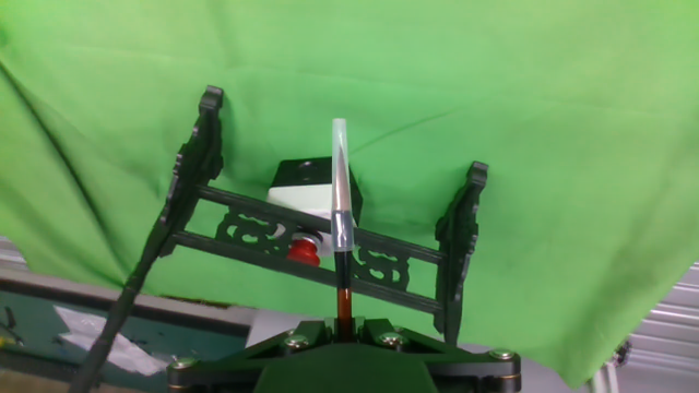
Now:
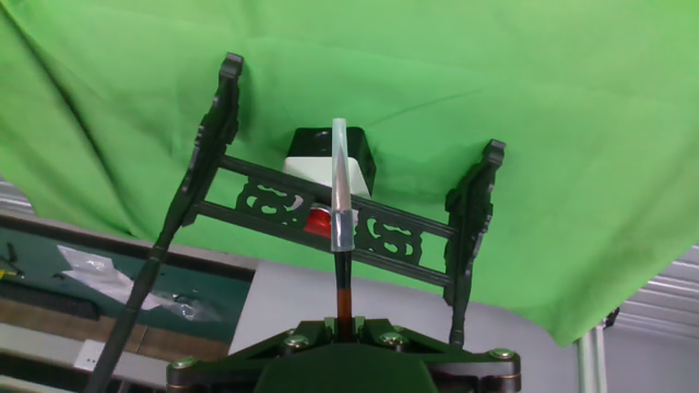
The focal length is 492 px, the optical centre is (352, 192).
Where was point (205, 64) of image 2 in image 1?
[187, 100]
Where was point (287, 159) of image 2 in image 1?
[270, 190]
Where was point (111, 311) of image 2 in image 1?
[111, 378]
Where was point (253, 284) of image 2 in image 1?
[250, 338]
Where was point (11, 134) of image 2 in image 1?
[3, 184]
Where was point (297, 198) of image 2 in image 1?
[279, 226]
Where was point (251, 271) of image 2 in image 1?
[247, 326]
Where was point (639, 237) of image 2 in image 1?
[637, 259]
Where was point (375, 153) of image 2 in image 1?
[360, 183]
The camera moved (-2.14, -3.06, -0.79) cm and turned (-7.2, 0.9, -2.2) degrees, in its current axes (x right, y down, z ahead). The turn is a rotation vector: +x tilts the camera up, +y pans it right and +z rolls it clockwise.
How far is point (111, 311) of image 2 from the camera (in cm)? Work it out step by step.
Match in image 1: (111, 378)
Lens distortion: small
Corrected for the turn = (111, 378) rotated by (7.2, -0.9, 2.2) degrees = (105, 302)
Parallax in y = 302 - 311 = -9 px, too small to triangulate
Depth by eye ≈ 162.4 cm
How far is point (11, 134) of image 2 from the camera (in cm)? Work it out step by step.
Match in image 1: (3, 184)
Lens distortion: small
Corrected for the turn = (3, 184) rotated by (7.2, -0.9, 2.2) degrees = (-11, 107)
Parallax in y = 107 - 134 = -27 px
Pixels from centre = 107 - 192 = -85 px
Depth = (focal length × move down - pixels from centre × move ahead) / parallax = (492 × (-3.06) - (-85) × (-0.79)) / (-27) = (-1505.52 - 67.15) / (-27) = -1572.67 / (-27) = 58.2 cm
